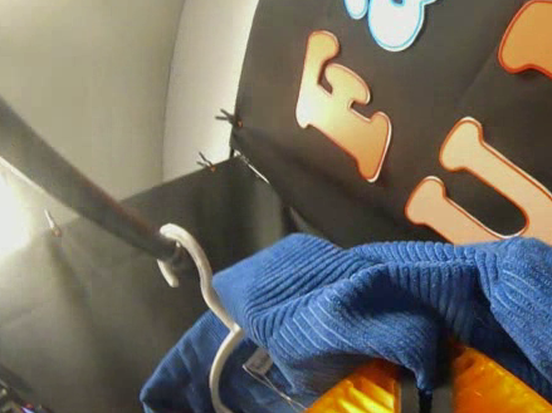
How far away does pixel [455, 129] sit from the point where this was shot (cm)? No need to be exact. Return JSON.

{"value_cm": 64}

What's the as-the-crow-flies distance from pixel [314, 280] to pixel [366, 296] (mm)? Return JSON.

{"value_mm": 31}

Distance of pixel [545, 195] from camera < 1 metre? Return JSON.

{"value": true}

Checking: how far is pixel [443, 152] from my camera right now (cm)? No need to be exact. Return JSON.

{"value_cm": 67}

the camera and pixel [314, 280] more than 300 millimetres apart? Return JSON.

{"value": false}

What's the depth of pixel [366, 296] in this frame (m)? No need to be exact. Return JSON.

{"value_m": 0.13}

